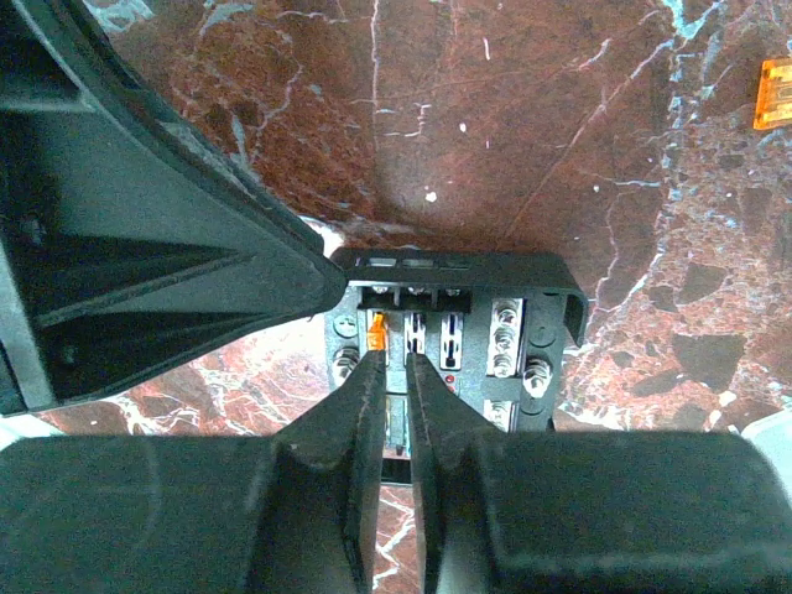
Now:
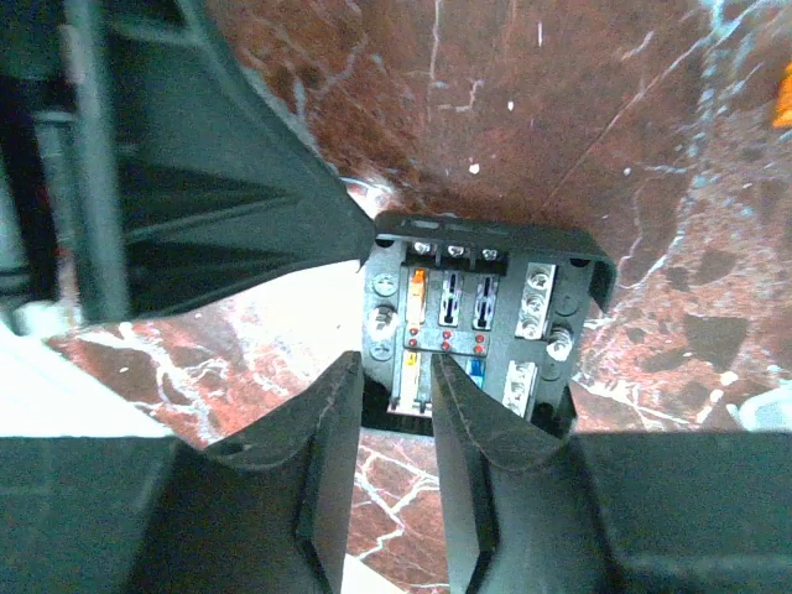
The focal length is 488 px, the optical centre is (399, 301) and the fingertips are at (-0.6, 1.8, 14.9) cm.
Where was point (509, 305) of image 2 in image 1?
[477, 342]
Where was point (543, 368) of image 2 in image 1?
[523, 402]
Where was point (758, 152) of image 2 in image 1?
[737, 159]
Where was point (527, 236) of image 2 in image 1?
[491, 269]
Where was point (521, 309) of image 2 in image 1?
[490, 347]
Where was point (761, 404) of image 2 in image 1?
[765, 427]
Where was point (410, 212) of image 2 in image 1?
[367, 247]
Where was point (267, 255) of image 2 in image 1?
[222, 317]
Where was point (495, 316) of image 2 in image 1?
[464, 354]
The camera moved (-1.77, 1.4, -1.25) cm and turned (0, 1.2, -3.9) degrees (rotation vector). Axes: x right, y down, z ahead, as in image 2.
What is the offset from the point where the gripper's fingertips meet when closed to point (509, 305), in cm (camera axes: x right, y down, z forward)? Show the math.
Match in image 1: (477, 342)
Lens distortion: small
Without the rotation = (477, 342) rotated by (0, -1.2, 3.9) degrees = (464, 347)
Parallax in x = 464 − 509 = -45 px
Pixels from centre = 464 − 399 = 65 px
Depth = (focal length × move right − pixels from centre × move ahead) / parallax = (488 × (-1.77) − 65 × (-1.25)) / (-45) = (-863.76 − (-81.25)) / (-45) = -782.51 / (-45) = 17.4 cm
Right of the camera = (x − centre x) × depth / focal length = (509 − 399) × 17.4 / 488 = 3.9 cm
Down from the camera = (y − centre y) × depth / focal length = (305 − 301) × 17.4 / 488 = 0.1 cm
Offset = (right, down, depth) − fingertips = (3.9, 0.1, 17.4) − (-0.6, 1.8, 14.9) = (4.5, -1.7, 2.5) cm
Would closing now pinch that exact spot? no
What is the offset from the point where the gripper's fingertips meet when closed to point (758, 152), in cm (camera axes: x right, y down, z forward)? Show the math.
Match in image 1: (737, 159)
Lens distortion: small
Without the rotation = (737, 159) rotated by (0, -1.2, 3.9) degrees = (731, 184)
Parallax in y = 184 − 152 = 32 px
Pixels from centre = 184 − 301 = -117 px
Depth = (focal length × move down − pixels from centre × move ahead) / parallax = (488 × 1.4 − (-117) × (-1.25)) / 32 = (683.2 − 146.25) / 32 = 536.95 / 32 = 16.8 cm
Right of the camera ≈ 12.6 cm
Down from the camera ≈ -5.2 cm
Offset = (right, down, depth) − fingertips = (12.6, -5.2, 16.8) − (-0.6, 1.8, 14.9) = (13.2, -7.0, 1.9) cm
Would closing now pinch that exact spot? no
